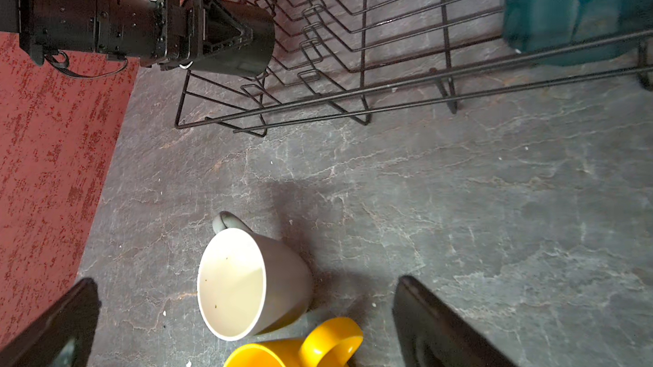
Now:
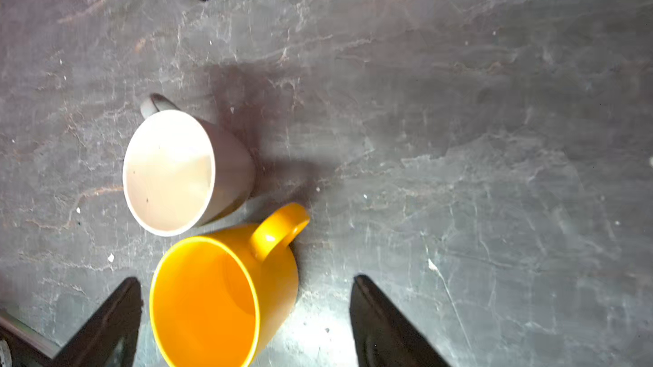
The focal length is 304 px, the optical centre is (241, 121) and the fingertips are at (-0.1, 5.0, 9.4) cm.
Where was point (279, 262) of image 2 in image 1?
out of view
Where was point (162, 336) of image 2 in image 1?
out of view
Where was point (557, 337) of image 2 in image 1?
out of view
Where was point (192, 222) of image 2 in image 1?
[249, 328]
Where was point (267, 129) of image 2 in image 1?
[322, 240]
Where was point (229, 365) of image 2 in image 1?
out of view
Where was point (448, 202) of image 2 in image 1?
[513, 328]
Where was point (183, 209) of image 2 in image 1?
[243, 316]
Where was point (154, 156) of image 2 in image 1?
[222, 266]
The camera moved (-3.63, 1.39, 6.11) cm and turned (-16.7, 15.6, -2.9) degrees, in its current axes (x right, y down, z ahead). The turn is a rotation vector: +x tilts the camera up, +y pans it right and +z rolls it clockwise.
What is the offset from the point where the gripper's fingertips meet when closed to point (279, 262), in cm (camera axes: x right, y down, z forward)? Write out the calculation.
In image 1: out of view, so can't triangulate
Depth ≈ 22.0 cm
Right of the camera ≈ 2.7 cm
Down from the camera ≈ 9.5 cm
From the fingertips = (right, down, depth) − fingertips = (2.7, 9.5, 22.0) − (-0.1, 5.0, 9.4) = (2.8, 4.5, 12.6) cm
If I closed now, would that point be between the fingertips? no
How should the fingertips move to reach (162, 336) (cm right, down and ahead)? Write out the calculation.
In image 1: out of view, so can't triangulate
Depth ≈ 20.0 cm
Right of the camera ≈ -5.2 cm
Down from the camera ≈ 13.3 cm
From the fingertips = (right, down, depth) − fingertips = (-5.2, 13.3, 20.0) − (-0.1, 5.0, 9.4) = (-5.1, 8.3, 10.6) cm
If I closed now, would that point be between the fingertips? no
